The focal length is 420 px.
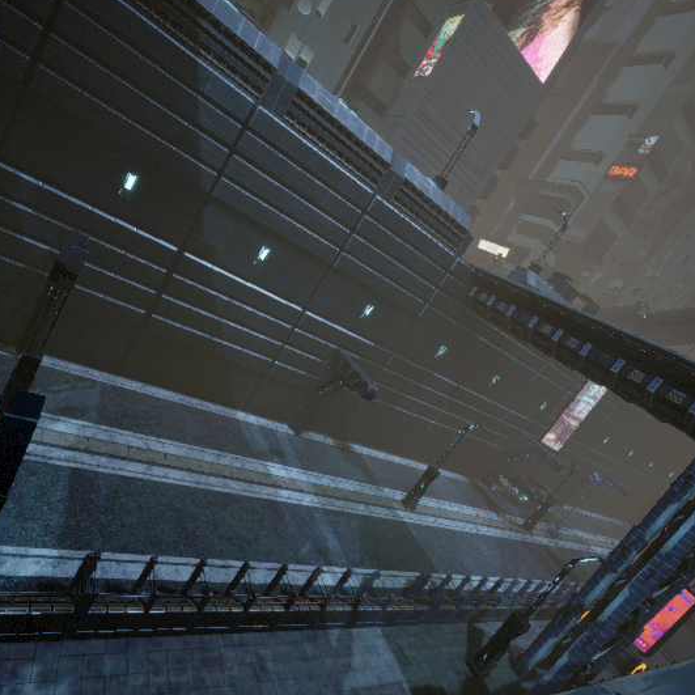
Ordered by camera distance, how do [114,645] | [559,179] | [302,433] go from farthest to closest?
[559,179]
[302,433]
[114,645]

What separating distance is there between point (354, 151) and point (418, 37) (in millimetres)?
18682

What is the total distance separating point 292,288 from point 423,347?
29.1 feet

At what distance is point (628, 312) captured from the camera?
39.6m

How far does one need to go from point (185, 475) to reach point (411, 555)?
10056mm

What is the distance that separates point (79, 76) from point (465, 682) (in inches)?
869

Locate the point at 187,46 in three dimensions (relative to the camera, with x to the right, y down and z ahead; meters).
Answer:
(-5.26, -9.89, 13.31)

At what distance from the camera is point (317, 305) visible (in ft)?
64.4

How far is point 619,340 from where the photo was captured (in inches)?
632

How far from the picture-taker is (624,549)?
14.1m

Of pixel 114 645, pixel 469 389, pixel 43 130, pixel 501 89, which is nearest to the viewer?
pixel 114 645

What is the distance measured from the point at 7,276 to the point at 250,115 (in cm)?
1013

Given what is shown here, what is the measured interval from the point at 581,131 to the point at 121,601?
206ft

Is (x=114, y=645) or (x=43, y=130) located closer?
(x=114, y=645)

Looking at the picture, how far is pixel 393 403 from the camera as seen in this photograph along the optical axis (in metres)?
24.6

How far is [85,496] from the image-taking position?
11.2 meters

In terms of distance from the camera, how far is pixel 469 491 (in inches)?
1142

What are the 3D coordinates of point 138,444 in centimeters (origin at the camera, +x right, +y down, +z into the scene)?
(-722, 331, 1416)

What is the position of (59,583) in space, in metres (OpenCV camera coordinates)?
(-6.27, 5.11, 8.94)

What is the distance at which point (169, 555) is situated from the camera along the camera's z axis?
1112 centimetres

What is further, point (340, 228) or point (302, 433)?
point (302, 433)

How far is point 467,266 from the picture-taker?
72.9 feet

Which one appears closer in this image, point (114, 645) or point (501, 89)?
point (114, 645)
